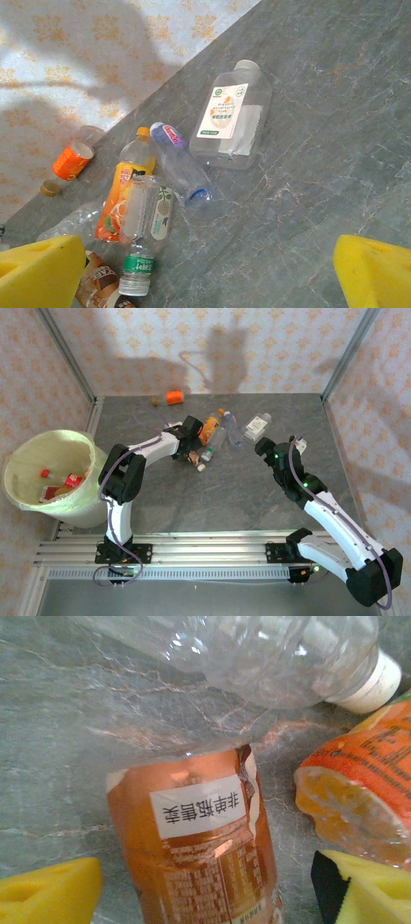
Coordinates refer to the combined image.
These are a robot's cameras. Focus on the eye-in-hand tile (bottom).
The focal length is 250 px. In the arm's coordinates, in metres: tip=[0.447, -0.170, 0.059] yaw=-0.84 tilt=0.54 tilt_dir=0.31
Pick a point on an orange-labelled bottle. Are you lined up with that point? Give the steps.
Orange-labelled bottle: pixel (359, 803)
Going straight down, the gripper lands at: (205, 864)
Gap right in the image ≈ 0.060 m
Gap up in the image ≈ 0.022 m
Image right, in the arm's axes = (cos(yaw), sin(yaw)) = (cos(-0.84), sin(-0.84)) = (0.667, -0.745)
Image up, in the arm's axes = (-sin(yaw), cos(yaw)) = (0.745, 0.667)
Move = gap right · image right + gap up · image up = 0.060 · (0.667, -0.745) + 0.022 · (0.745, 0.667) = (0.056, -0.030) m
Target = tip + move = (0.447, -0.170) + (0.056, -0.030) = (0.503, -0.200) m
Distance to move = √(0.056² + (-0.030)²) = 0.064 m
Lined up (within 0.02 m)? 0.064 ≥ 0.02, so no
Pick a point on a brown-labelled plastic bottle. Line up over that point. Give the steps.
Brown-labelled plastic bottle: pixel (199, 853)
Going straight down, the gripper lands at: (205, 864)
Gap right in the image ≈ -0.006 m
Gap up in the image ≈ 0.010 m
Image right, in the arm's axes = (cos(yaw), sin(yaw)) = (cos(-0.84), sin(-0.84)) = (0.667, -0.745)
Image up, in the arm's axes = (-sin(yaw), cos(yaw)) = (0.745, 0.667)
Move = gap right · image right + gap up · image up = -0.006 · (0.667, -0.745) + 0.010 · (0.745, 0.667) = (0.003, 0.011) m
Target = tip + move = (0.447, -0.170) + (0.003, 0.011) = (0.450, -0.159) m
Distance to move = √(0.003² + 0.011²) = 0.011 m
Lined up to begin with (within 0.02 m)? 0.011 < 0.02, so yes
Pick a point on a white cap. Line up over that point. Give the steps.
White cap: pixel (373, 685)
Going straight down, the gripper lands at: (205, 864)
Gap right in the image ≈ 0.084 m
Gap up in the image ≈ 0.075 m
Image right, in the arm's axes = (cos(yaw), sin(yaw)) = (cos(-0.84), sin(-0.84)) = (0.667, -0.745)
Image up, in the arm's axes = (-sin(yaw), cos(yaw)) = (0.745, 0.667)
Move = gap right · image right + gap up · image up = 0.084 · (0.667, -0.745) + 0.075 · (0.745, 0.667) = (0.112, -0.013) m
Target = tip + move = (0.447, -0.170) + (0.112, -0.013) = (0.559, -0.183) m
Distance to move = √(0.112² + (-0.013)²) = 0.113 m
Lined up to begin with (within 0.02 m)? 0.113 ≥ 0.02, so no
